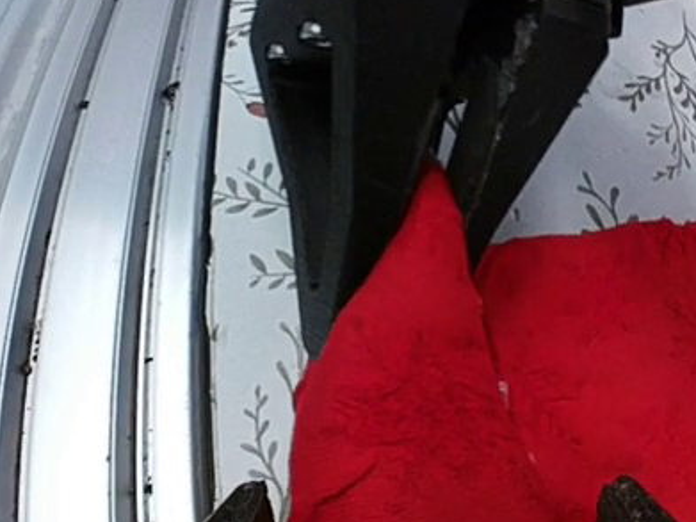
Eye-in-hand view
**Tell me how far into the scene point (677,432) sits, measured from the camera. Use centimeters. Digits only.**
11.7

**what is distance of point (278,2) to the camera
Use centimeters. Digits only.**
11.7

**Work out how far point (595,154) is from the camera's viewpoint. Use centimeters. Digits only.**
17.2

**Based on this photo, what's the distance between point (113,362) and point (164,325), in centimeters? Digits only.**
1.5

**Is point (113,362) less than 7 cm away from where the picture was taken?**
no

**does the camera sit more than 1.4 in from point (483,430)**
yes

